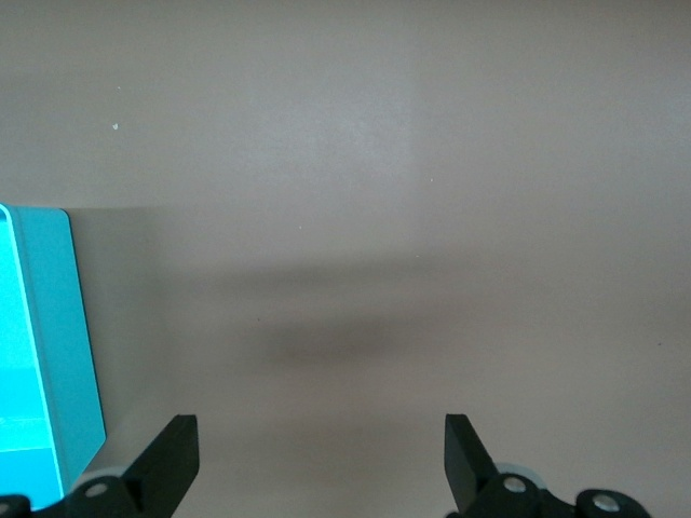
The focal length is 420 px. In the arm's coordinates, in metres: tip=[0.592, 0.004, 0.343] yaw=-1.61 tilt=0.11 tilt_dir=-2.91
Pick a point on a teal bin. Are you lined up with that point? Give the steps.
Teal bin: pixel (51, 418)
Spot straight below the gripper: (331, 259)
Error right in the picture ≈ -0.289 m
Error up in the picture ≈ -0.136 m
Picture right, in the arm's axes = (cos(yaw), sin(yaw)) = (cos(-1.61), sin(-1.61)) = (-0.039, -0.999)
Picture up, in the arm's axes = (-sin(yaw), cos(yaw)) = (0.999, -0.039)
Move = error right * picture right + error up * picture up = -0.289 * (-0.039, -0.999) + (-0.136) * (0.999, -0.039) = (-0.125, 0.294) m
Target = tip + move = (0.592, 0.004) + (-0.125, 0.294) = (0.467, 0.298) m
Length of the move = sqrt((-0.125)^2 + 0.294^2) = 0.319 m
Lined up (within 0.02 m)? 0.319 >= 0.02, so no
